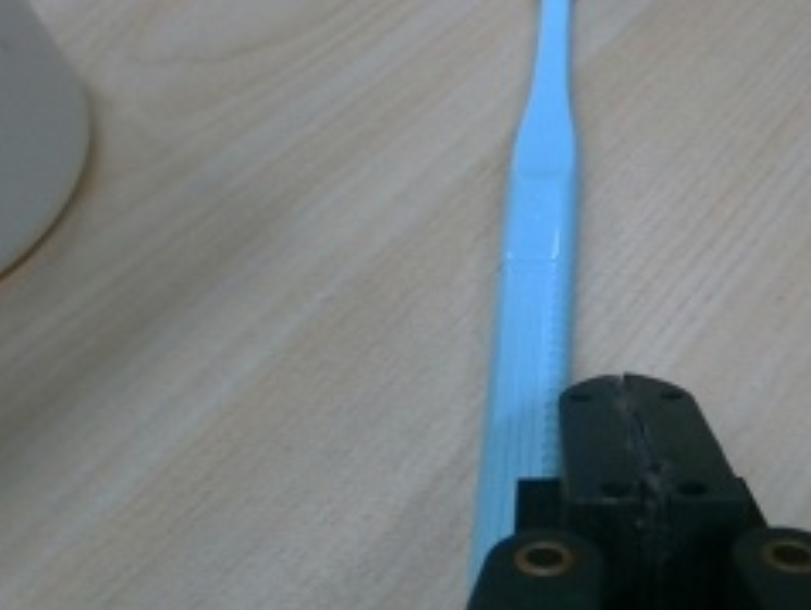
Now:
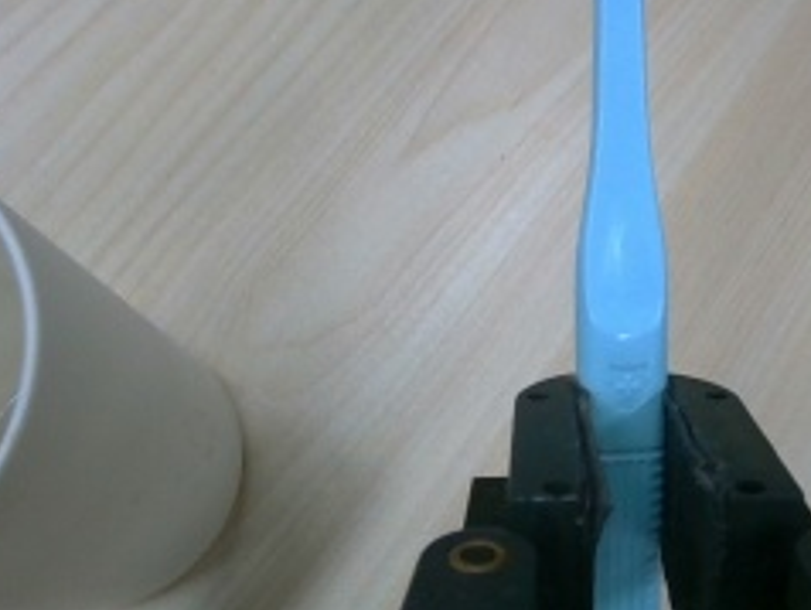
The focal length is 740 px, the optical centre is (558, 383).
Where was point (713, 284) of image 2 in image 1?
[783, 36]
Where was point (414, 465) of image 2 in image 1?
[330, 205]
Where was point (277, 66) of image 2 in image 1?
out of view
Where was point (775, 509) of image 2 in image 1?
on the gripper
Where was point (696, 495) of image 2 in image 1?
on the gripper
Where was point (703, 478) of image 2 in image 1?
on the gripper
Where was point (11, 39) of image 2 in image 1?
out of view
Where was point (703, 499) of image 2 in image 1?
on the gripper
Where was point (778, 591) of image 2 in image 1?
on the gripper
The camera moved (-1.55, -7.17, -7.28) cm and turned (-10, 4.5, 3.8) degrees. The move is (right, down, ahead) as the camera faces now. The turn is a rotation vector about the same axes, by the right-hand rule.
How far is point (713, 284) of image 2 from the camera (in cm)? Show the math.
Same point in image 1: (783, 36)
Lens distortion: small
Without the rotation = (783, 36) rotated by (10, -4.5, -3.8) degrees = (711, -142)
Disparity in y = -142 - 284 = -426 px
Pixels from centre = -142 - 383 = -525 px
Depth = (focal length × move down - pixels from centre × move ahead) / disparity = (740 × (-7.17) - (-525) × (-7.28)) / (-426) = (-5305.8 - 3822) / (-426) = -9127.8 / (-426) = 21.4 cm
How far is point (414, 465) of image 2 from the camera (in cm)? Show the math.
Same point in image 1: (330, 205)
Lens distortion: small
Without the rotation = (330, 205) rotated by (10, -4.5, -3.8) degrees = (232, 73)
Disparity in y = 73 - 465 = -392 px
Pixels from centre = 73 - 383 = -310 px
Depth = (focal length × move down - pixels from centre × move ahead) / disparity = (740 × (-7.17) - (-310) × (-7.28)) / (-392) = (-5305.8 - 2256.8) / (-392) = -7562.6 / (-392) = 19.3 cm
